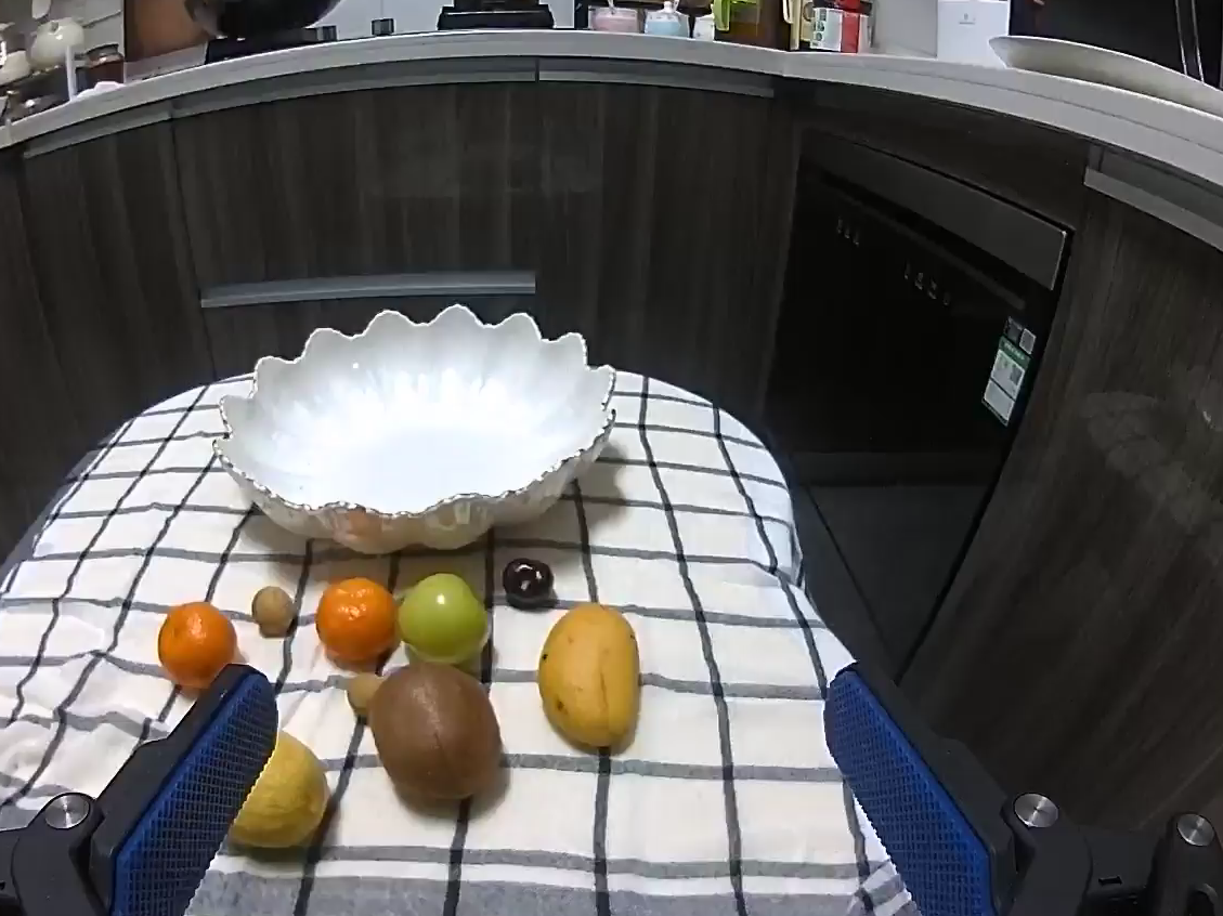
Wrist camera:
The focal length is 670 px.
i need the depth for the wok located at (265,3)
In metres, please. Roughly 0.901 metres from the viewpoint.
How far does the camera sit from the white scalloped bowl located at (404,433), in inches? I'd say 21.0 inches.
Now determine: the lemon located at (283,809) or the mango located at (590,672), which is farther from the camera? That would be the mango.
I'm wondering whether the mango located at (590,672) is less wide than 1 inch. No
